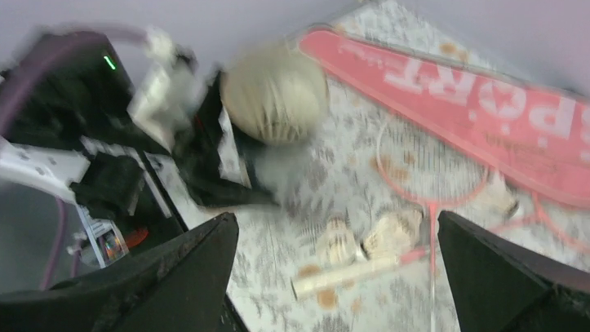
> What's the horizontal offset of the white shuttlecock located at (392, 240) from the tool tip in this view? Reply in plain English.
The side-to-side move that centers the gripper on the white shuttlecock located at (392, 240) is 0.08 m to the right.
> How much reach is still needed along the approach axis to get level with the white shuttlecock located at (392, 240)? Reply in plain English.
Only counting the approach direction, the white shuttlecock located at (392, 240) is forward of the fingertip plane by 0.18 m.
